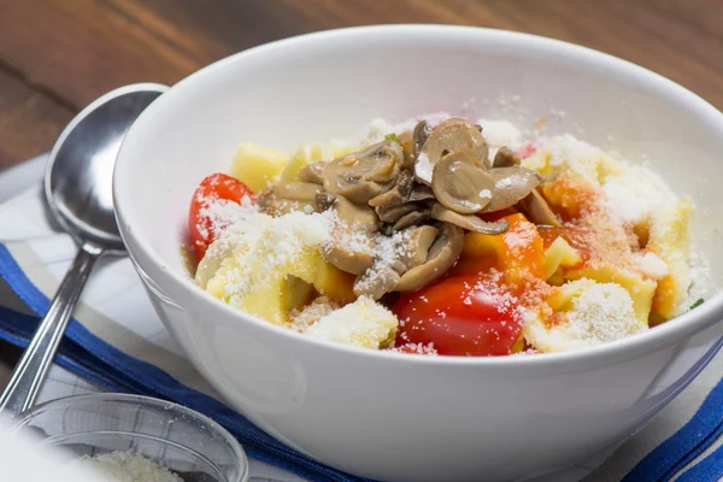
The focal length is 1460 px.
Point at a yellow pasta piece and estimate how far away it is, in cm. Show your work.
Pixel: (672, 256)
Edge pixels: (669, 318), (674, 203)
Span in the image = sqrt((674 - 669)**2 + (318 - 203)**2) = 115 px
Real span ~ 3.1 cm
Distance = focal length * real span / span in the image = 1460 * 3.1 / 115 = 39.4 cm
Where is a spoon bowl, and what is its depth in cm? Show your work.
Pixel: (93, 165)
Edge pixels: (71, 235), (117, 89)
Span in the image = sqrt((117 - 71)**2 + (235 - 89)**2) = 153 px
Real span ~ 4.7 cm
Distance = focal length * real span / span in the image = 1460 * 4.7 / 153 = 44.8 cm
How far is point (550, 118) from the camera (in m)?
0.46
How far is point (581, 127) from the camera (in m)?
0.46
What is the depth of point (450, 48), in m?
0.46
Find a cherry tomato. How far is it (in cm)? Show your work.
Pixel: (460, 317)
Edge pixels: (394, 312), (519, 321)
Span in the image = sqrt((519 - 394)**2 + (321 - 312)**2) = 125 px
Real span ~ 3.1 cm
Distance = focal length * real span / span in the image = 1460 * 3.1 / 125 = 36.2 cm
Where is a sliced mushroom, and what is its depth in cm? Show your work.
Pixel: (364, 171)
Edge pixels: (324, 189), (403, 156)
Span in the image = sqrt((403 - 324)**2 + (189 - 156)**2) = 86 px
Real span ~ 2.3 cm
Distance = focal length * real span / span in the image = 1460 * 2.3 / 86 = 39.0 cm
